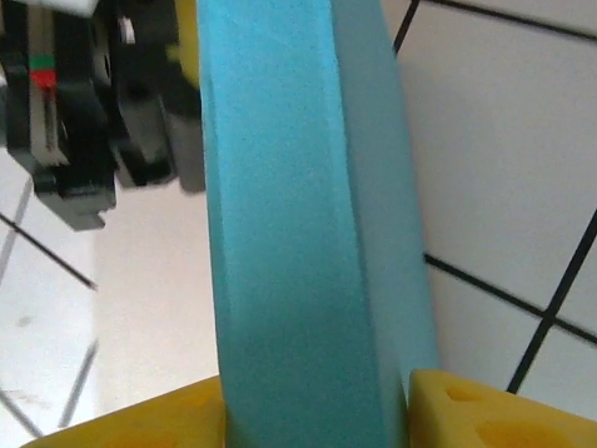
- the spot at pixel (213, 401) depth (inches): 3.0
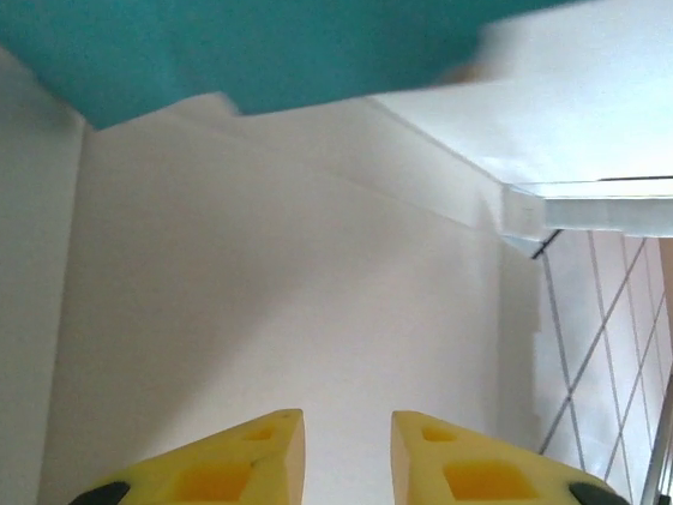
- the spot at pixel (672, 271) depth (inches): 24.2
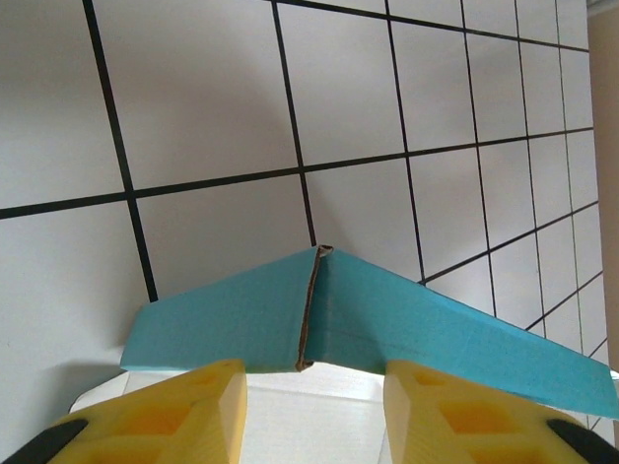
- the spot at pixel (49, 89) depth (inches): 6.3
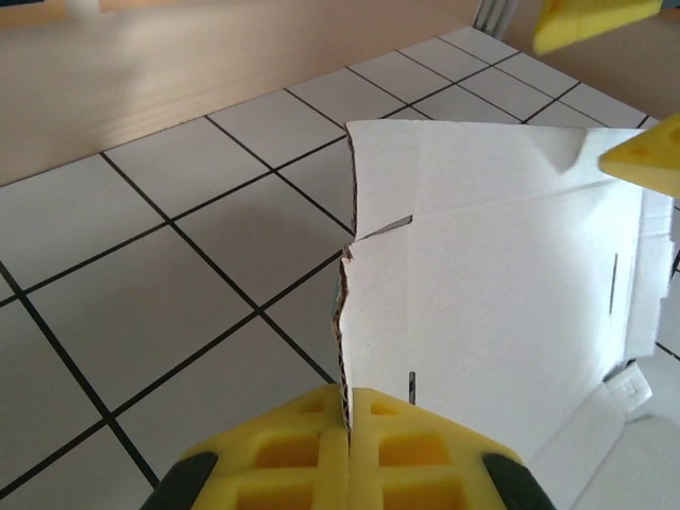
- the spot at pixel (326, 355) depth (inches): 10.1
